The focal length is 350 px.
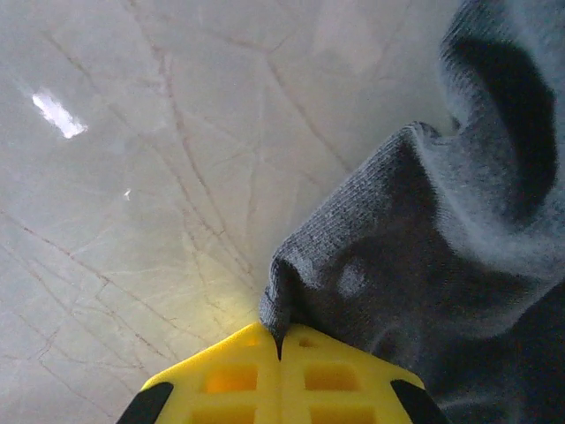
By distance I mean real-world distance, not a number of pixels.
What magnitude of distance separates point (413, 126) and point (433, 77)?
0.010 meters

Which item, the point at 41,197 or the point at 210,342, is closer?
the point at 41,197

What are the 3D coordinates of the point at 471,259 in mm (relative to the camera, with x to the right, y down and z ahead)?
(47, 11, 83)

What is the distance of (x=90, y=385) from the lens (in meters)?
0.098

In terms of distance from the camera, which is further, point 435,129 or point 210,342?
point 210,342

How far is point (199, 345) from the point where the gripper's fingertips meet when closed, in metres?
0.022

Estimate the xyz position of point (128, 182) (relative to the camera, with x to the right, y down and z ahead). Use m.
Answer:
(-0.031, -0.007, 0.073)

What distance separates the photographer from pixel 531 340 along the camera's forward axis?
10.2cm

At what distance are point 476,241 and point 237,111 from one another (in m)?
0.061

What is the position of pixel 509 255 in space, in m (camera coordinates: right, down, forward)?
(0.053, 0.010, 0.078)

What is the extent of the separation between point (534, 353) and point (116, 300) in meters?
0.121

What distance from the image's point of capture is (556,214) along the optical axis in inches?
2.83

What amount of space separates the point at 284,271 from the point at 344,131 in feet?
0.112

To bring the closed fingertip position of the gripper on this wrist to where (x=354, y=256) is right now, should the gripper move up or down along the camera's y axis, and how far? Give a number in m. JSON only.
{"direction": "up", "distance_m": 0.025}

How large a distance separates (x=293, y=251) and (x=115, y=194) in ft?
0.133

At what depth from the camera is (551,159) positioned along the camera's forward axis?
7.1 cm

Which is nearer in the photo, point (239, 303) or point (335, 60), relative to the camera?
point (335, 60)

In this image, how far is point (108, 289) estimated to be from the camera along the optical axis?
8.4cm

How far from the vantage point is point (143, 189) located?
0.074 metres

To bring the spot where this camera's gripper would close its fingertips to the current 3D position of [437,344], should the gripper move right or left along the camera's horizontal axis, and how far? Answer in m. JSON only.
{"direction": "right", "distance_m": 0.045}

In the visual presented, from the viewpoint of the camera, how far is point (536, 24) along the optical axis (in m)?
0.063

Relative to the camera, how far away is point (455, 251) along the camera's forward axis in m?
0.083

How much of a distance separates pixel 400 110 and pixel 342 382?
0.057 metres

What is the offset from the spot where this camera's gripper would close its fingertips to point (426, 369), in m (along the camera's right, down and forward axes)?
(0.043, 0.011, 0.008)

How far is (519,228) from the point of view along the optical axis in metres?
0.075
